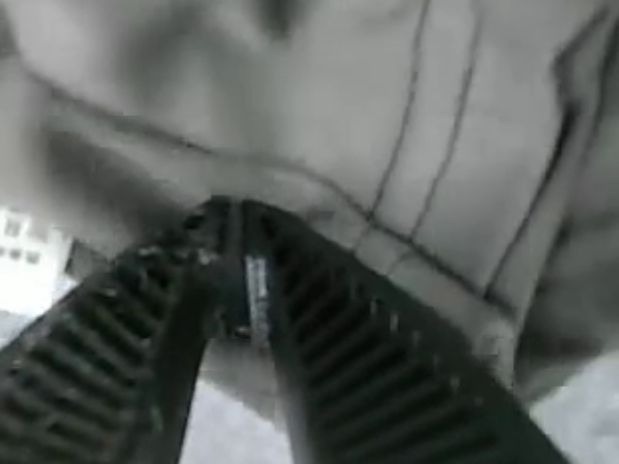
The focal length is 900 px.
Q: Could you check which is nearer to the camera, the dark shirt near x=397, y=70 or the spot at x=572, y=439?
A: the dark shirt near x=397, y=70
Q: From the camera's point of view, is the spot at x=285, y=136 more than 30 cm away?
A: no
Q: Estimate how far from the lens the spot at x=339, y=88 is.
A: around 13.3 cm
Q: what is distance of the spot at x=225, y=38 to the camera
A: around 13.1 cm
